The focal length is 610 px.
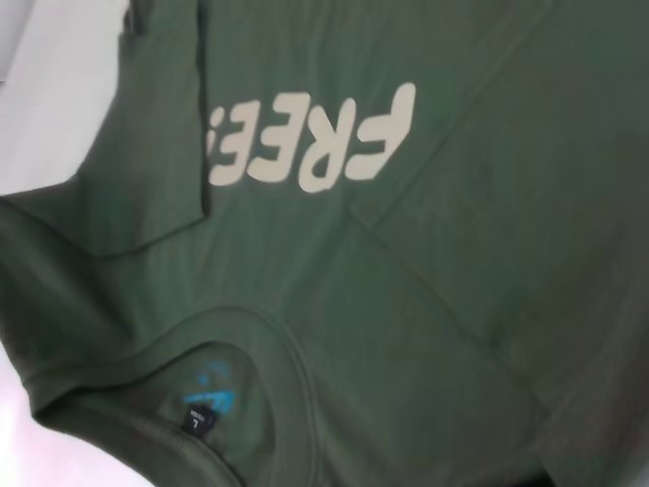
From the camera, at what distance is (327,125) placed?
12.88 inches

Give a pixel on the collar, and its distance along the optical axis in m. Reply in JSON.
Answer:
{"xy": [218, 405], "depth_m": 0.318}

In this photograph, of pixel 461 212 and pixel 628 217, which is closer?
pixel 628 217

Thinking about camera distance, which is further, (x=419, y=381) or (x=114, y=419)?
(x=114, y=419)

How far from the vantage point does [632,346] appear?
0.19m

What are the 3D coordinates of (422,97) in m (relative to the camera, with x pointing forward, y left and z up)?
(0.285, -0.043, 0.068)

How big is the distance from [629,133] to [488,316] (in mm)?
80

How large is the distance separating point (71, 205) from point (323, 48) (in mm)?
242

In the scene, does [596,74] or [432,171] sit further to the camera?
[432,171]

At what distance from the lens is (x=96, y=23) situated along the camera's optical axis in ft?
2.02

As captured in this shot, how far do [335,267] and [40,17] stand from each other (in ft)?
2.16

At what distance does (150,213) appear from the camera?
428 millimetres

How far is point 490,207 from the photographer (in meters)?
0.24

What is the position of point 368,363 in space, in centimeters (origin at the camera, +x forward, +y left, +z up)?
(26.2, -1.6, -5.0)

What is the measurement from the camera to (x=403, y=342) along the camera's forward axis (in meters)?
0.25

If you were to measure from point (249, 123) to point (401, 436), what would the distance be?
8.59 inches

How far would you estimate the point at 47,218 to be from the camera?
45.4 cm

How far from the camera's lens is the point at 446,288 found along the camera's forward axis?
0.25 meters
